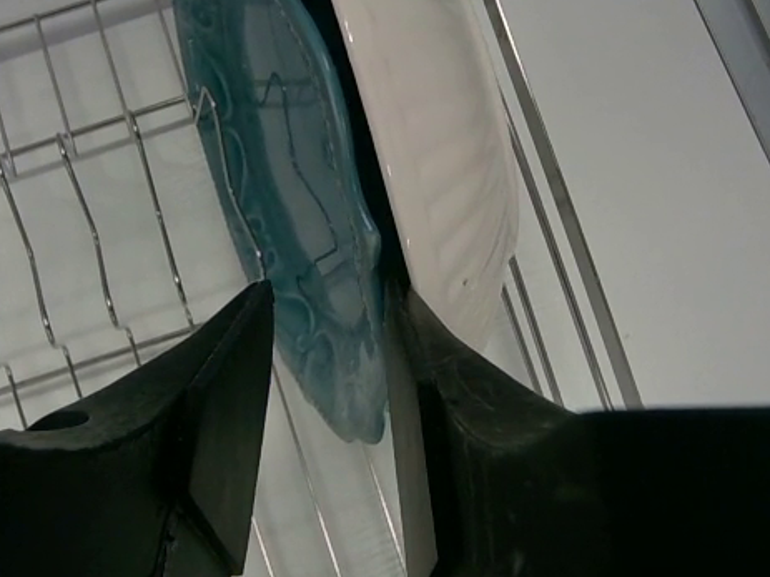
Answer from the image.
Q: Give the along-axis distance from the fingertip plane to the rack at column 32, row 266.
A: Approx. 4.4 in
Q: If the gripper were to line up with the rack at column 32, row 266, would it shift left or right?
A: Left
